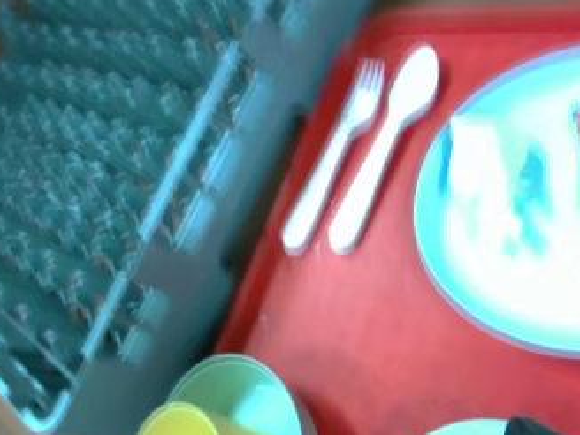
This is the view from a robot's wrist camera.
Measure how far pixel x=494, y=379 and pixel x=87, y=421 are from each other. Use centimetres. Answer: 27.9 centimetres
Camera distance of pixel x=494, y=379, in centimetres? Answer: 34.8 centimetres
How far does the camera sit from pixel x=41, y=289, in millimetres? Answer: 582 millimetres
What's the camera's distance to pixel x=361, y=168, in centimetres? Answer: 43.8 centimetres
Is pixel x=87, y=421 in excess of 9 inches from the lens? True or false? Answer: true
